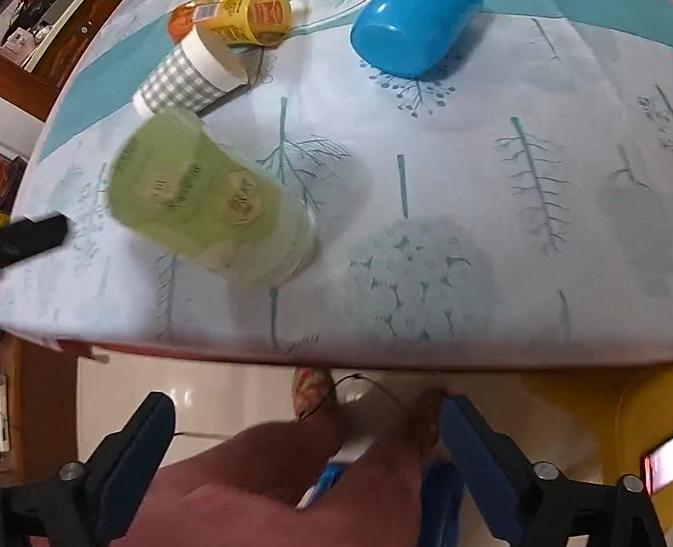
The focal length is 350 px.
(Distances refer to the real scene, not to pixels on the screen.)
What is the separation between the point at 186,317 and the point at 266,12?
279 millimetres

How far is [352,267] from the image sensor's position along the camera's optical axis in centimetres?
20.6

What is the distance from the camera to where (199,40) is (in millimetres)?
216

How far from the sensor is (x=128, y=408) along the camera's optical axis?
1121 millimetres

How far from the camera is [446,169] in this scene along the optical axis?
0.205 m

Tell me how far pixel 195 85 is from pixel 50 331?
30.7cm

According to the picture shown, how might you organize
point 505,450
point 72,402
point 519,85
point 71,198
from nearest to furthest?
1. point 505,450
2. point 519,85
3. point 71,198
4. point 72,402

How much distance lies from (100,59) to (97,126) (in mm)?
263

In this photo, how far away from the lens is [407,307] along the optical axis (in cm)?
19.1

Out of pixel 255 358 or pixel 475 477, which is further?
pixel 255 358

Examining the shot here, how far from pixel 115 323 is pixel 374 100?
0.276m

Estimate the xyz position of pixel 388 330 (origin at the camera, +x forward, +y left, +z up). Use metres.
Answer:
(0.190, -0.029, -0.031)

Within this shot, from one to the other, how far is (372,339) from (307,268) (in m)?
0.059

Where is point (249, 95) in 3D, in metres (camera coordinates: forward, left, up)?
(0.273, 0.072, 0.158)

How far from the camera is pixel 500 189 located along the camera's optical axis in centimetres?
19.2

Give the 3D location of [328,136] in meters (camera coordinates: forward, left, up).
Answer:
(0.236, 0.004, 0.098)

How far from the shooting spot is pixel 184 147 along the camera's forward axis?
0.396ft

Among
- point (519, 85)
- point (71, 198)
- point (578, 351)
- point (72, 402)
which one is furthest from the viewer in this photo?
point (72, 402)

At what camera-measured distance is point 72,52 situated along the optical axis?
1079 mm

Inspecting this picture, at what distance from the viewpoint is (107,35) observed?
501 mm

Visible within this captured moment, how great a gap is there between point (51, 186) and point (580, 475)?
4.233 ft

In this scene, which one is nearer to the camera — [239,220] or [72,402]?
[239,220]

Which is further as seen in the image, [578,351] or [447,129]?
[447,129]
